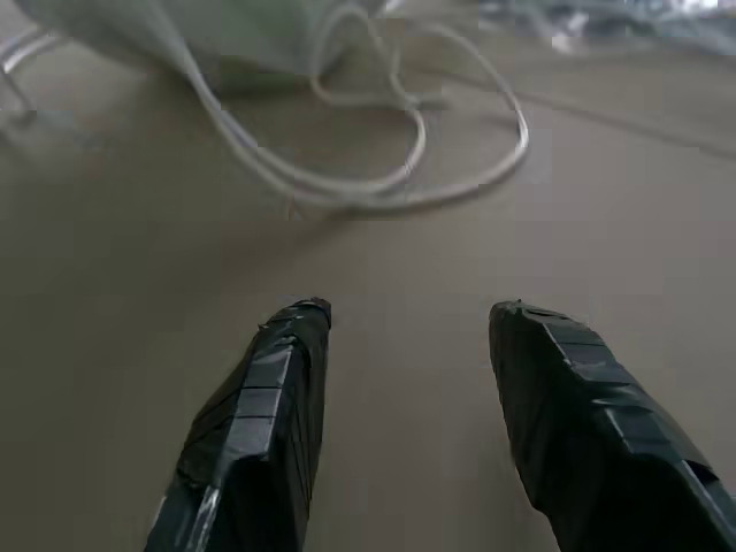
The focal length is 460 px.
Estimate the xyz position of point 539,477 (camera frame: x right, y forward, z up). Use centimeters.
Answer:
(2.8, 7.0, -3.1)

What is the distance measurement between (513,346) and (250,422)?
0.160 ft

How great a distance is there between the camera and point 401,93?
225mm

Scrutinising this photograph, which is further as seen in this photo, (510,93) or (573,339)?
(510,93)

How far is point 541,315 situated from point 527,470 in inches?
1.05

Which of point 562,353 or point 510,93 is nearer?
point 562,353

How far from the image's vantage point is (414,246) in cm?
15.9

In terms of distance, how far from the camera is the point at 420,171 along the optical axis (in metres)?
0.187

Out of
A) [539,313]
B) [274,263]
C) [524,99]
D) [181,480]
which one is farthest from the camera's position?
[524,99]

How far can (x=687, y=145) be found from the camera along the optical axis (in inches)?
7.64

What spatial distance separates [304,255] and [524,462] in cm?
10.4

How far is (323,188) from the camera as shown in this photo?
17.9 cm

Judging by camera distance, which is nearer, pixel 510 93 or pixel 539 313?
pixel 539 313

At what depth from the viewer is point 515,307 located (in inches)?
3.48

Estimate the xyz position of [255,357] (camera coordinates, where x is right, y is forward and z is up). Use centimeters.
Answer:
(-1.7, 7.2, -1.3)

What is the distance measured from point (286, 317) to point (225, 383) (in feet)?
0.064

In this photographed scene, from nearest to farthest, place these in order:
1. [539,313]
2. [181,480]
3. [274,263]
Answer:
[181,480] → [539,313] → [274,263]

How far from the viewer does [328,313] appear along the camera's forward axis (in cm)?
8.5

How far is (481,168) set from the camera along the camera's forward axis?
0.188m

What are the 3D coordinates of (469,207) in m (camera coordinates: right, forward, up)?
(0.041, 0.172, 0.026)

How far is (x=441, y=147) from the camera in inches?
7.78

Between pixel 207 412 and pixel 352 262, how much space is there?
0.315 feet

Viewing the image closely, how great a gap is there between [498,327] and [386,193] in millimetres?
99
